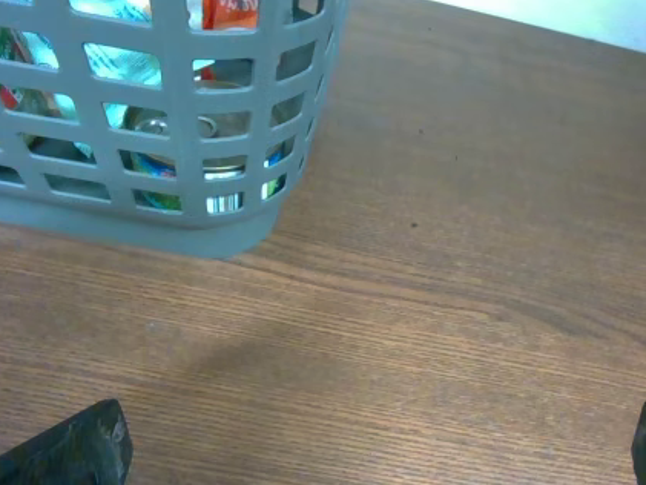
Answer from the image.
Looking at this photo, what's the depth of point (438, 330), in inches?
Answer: Estimated at 10.2 inches.
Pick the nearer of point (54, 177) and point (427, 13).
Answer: That's point (54, 177).
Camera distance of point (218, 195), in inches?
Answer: 9.0 inches, roughly.
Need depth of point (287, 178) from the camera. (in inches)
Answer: Point (287, 178) sits about 10.0 inches away.
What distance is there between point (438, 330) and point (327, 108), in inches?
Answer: It's about 7.9 inches.
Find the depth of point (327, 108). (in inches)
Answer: The depth is 15.0 inches.
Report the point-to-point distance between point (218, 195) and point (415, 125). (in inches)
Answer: I'd say 8.1 inches.
